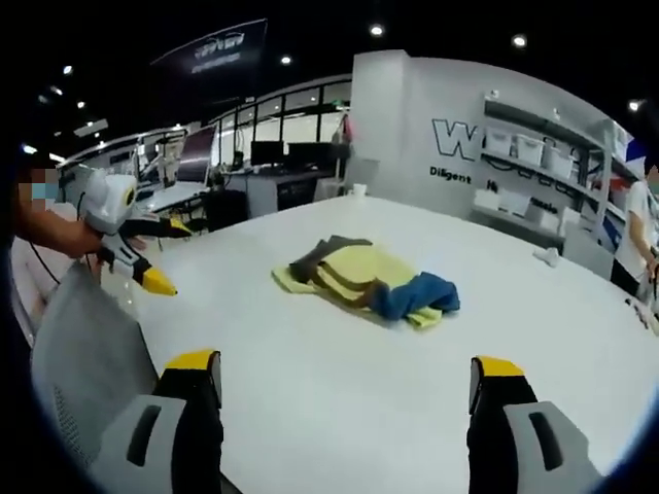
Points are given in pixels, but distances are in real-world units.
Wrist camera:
Next, the distance between the point at 422,396 and the point at 321,327. A rough figure will do. Don't use digits.
seven inches
From the camera's point of view, which is nearer: the point at 412,133 or the point at 492,341?
the point at 492,341
how much farther is the point at 342,98 compared to the point at 321,327
A rough figure will do. Don't use digits.
one hundred seven inches
